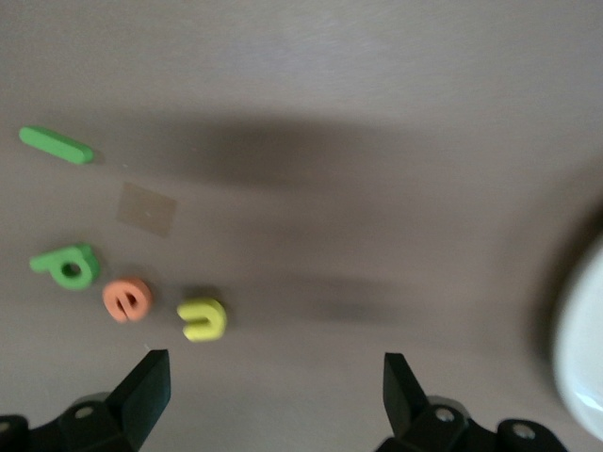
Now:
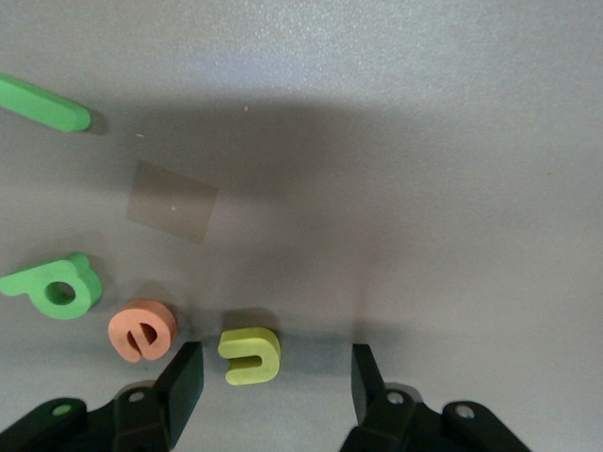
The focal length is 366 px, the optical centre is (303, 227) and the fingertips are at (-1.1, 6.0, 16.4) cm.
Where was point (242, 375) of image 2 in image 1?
[196, 331]
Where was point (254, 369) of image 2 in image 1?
[205, 327]
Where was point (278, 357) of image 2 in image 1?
[222, 318]
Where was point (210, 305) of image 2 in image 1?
[175, 280]
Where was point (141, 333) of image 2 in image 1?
[126, 301]
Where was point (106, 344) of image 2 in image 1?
[102, 307]
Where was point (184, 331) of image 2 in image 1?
[156, 300]
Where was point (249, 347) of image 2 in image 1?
[199, 312]
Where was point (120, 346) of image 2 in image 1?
[111, 309]
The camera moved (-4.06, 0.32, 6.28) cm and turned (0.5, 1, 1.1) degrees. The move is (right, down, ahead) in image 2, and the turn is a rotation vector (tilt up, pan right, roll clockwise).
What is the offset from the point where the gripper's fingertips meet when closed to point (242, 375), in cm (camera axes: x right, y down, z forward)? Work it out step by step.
In image 1: (196, 331)
Lens distortion: small
Without the rotation = (196, 331) rotated by (-0.5, -1, -1.1) degrees = (191, 337)
Parallax in x = 191 - 242 = -51 px
Pixels from centre = 191 - 303 = -112 px
Depth = (focal length * move right - pixels from centre * move ahead) / parallax = (366 * (-4.06) - (-112) * 6.28) / (-51) = (-1485.96 - (-703.36)) / (-51) = -782.6 / (-51) = 15.3 cm
Right of the camera = (x - centre x) * depth / focal length = (242 - 303) * 15.3 / 366 = -2.6 cm
Down from the camera = (y - centre y) * depth / focal length = (375 - 227) * 15.3 / 366 = 6.2 cm
From the fingertips = (right, down, depth) - fingertips = (-2.6, 6.2, 15.3) - (-1.1, 6.0, 16.4) = (-1.5, 0.2, -1.1) cm
Would the fingertips close on that exact spot? yes
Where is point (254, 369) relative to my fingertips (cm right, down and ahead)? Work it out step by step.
In image 1: (205, 327)
Lens distortion: small
Without the rotation = (205, 327) rotated by (-0.5, -1, -1.1) degrees = (200, 333)
Parallax in x = 200 - 254 = -54 px
Pixels from centre = 200 - 303 = -103 px
Depth = (focal length * move right - pixels from centre * move ahead) / parallax = (366 * (-4.06) - (-103) * 6.28) / (-54) = (-1485.96 - (-646.84)) / (-54) = -839.12 / (-54) = 15.5 cm
Right of the camera = (x - centre x) * depth / focal length = (254 - 303) * 15.5 / 366 = -2.1 cm
Down from the camera = (y - centre y) * depth / focal length = (369 - 227) * 15.5 / 366 = 6.0 cm
From the fingertips = (right, down, depth) - fingertips = (-2.1, 6.0, 15.5) - (-1.1, 6.0, 16.4) = (-1.0, 0.0, -0.9) cm
Would the fingertips close on that exact spot? yes
